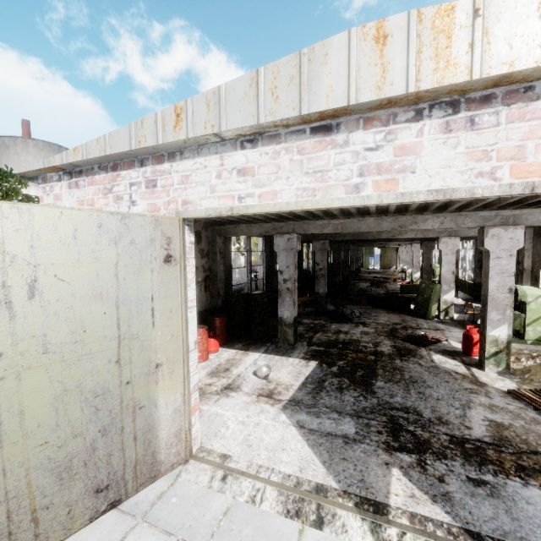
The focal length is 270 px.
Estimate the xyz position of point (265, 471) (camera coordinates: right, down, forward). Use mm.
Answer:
(-71, 3064, 4129)

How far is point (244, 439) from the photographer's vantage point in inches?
191

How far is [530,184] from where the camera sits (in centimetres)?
257

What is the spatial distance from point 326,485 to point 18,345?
425 centimetres

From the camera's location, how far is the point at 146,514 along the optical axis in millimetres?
3572

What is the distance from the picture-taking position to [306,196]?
11.1ft

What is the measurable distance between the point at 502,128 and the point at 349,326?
10.1m

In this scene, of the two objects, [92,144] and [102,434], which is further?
[92,144]

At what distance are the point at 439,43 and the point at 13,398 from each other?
549cm

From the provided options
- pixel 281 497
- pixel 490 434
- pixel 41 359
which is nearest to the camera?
pixel 41 359

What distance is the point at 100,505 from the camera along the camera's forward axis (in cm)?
341

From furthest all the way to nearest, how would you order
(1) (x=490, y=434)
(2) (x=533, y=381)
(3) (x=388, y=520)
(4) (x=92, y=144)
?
(2) (x=533, y=381)
(1) (x=490, y=434)
(4) (x=92, y=144)
(3) (x=388, y=520)

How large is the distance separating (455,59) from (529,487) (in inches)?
217

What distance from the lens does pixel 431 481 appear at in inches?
154

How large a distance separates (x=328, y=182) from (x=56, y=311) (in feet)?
11.3

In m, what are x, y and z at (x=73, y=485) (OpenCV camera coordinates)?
(-2.33, 2.54, 3.19)

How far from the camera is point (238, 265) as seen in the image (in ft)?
187

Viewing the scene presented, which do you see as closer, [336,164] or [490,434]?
[336,164]

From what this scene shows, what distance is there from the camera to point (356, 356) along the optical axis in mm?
8578

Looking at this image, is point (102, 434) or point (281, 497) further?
point (281, 497)

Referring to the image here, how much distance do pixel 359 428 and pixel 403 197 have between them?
4.33 meters

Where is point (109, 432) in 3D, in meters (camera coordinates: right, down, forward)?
(-2.06, 2.07, 3.46)

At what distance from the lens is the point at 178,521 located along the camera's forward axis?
3.47 meters
